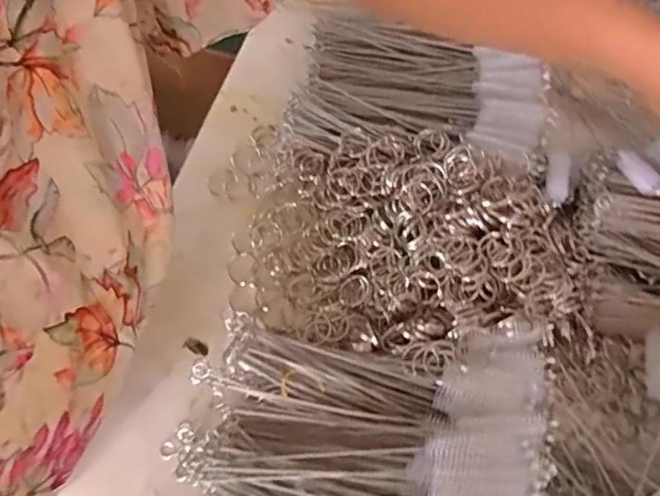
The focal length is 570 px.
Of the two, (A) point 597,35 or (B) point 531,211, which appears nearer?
(A) point 597,35

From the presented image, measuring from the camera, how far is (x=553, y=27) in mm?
340

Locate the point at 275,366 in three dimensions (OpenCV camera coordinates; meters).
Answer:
(-0.035, 0.078, 0.373)

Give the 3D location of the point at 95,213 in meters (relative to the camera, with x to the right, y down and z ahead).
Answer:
(-0.108, -0.016, 0.267)

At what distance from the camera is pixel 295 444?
0.36 metres

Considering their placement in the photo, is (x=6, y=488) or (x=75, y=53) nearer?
(x=6, y=488)

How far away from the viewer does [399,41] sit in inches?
19.79

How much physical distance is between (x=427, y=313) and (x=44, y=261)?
0.25 metres

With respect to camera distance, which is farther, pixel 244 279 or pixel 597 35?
pixel 244 279

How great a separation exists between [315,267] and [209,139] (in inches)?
5.72

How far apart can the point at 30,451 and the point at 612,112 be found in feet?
1.63

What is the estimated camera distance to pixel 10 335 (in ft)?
0.75

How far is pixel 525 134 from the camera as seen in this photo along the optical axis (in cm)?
44.8

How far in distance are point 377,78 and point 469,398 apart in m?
0.28

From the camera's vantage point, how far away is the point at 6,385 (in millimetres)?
228

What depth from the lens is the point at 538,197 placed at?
1.342 ft

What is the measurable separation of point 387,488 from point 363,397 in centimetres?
5.8

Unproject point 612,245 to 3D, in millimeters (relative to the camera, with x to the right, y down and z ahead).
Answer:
(208, -2, 406)

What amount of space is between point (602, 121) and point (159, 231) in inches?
15.92

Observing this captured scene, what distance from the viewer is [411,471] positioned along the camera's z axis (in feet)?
1.08

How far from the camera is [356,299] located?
415 mm

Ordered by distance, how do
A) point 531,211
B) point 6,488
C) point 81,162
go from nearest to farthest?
1. point 6,488
2. point 81,162
3. point 531,211

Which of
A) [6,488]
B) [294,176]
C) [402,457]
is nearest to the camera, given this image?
[6,488]
